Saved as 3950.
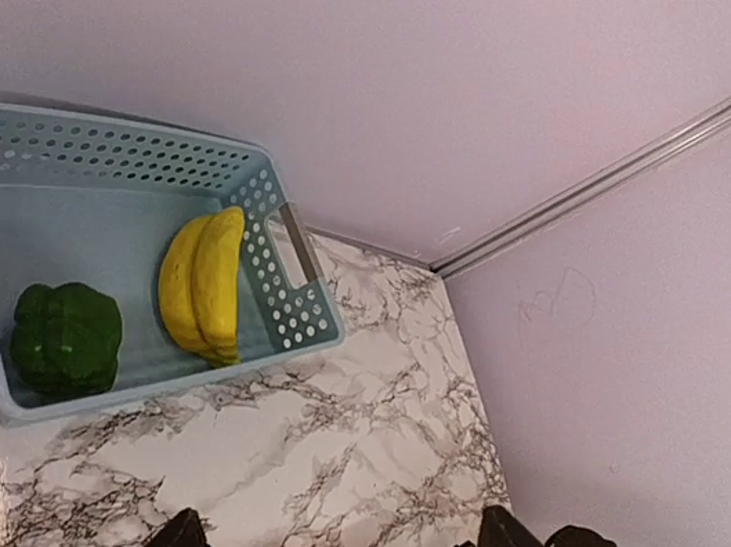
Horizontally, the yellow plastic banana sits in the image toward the left.
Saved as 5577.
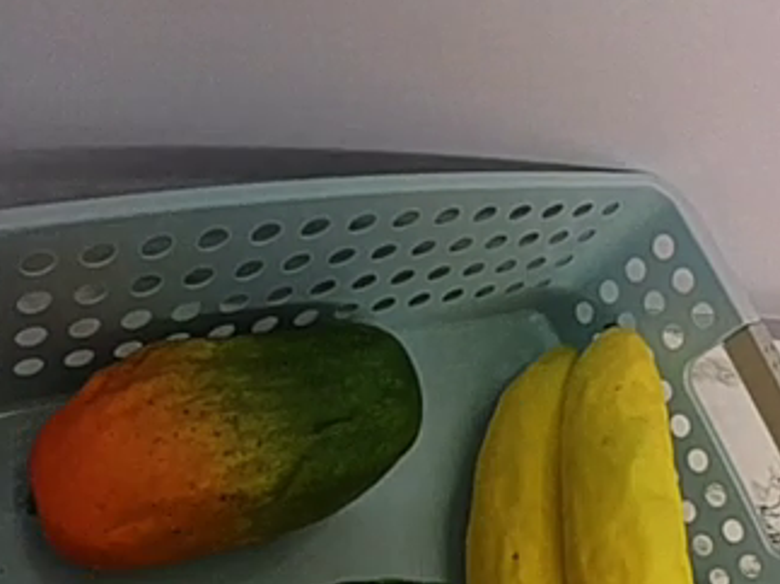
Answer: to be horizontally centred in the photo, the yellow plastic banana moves left.
